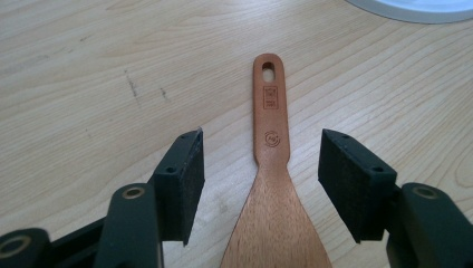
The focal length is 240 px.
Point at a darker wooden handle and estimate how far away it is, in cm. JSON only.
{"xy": [270, 109], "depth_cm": 17.7}
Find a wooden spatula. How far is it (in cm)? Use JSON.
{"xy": [274, 240], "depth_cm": 14.5}
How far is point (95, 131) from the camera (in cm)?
18.3
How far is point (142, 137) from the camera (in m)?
0.180
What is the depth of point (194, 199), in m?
0.086
